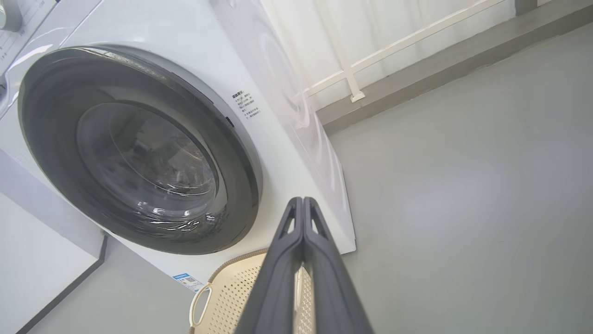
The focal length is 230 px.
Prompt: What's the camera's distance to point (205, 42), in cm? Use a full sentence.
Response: The z-distance from the camera to point (205, 42) is 32.7cm.

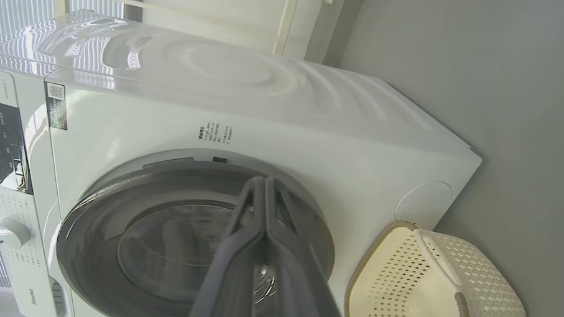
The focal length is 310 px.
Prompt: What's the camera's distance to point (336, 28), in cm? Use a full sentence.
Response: The z-distance from the camera to point (336, 28) is 103.8cm.

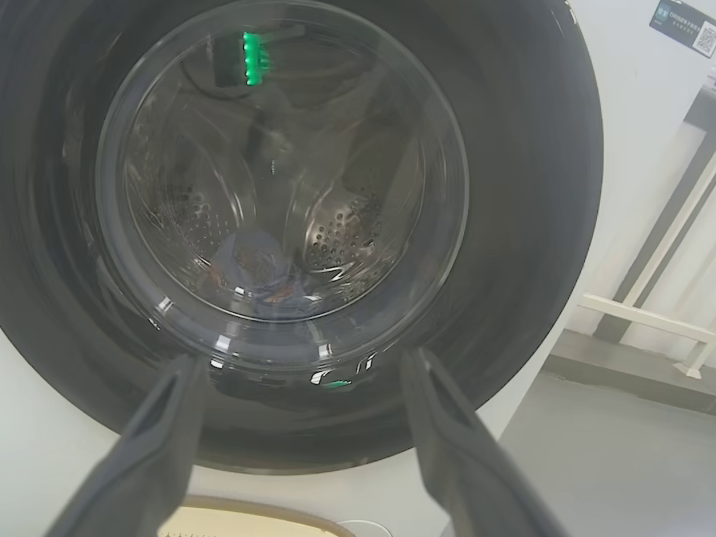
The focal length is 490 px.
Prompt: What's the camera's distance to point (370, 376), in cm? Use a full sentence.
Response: The z-distance from the camera to point (370, 376) is 42.4cm.

